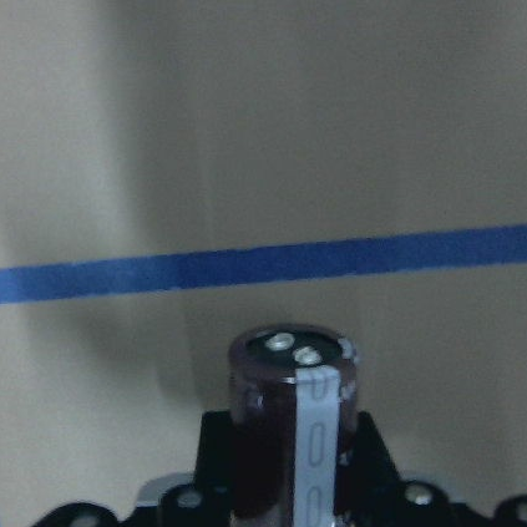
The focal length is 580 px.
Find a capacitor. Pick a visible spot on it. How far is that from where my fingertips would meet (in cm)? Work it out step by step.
Where the fingertips would meet: pixel (284, 448), depth ≈ 16.0 cm
Capacitor: pixel (293, 370), depth ≈ 12.6 cm
Ahead = object depth - fingertip depth = 12.6 - 16.0 = -3.4 cm
Right of the fingertips ≈ -0.1 cm
Down from the fingertips ≈ -2.9 cm
Straight-line distance = sqrt(ahead^2 + right^2 + down^2) = sqrt((-3.4)^2 + (-0.1)^2 + (-2.9)^2) = 4.5 cm
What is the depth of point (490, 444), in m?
0.16
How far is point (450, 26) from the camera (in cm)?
13.2
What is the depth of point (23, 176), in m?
0.15
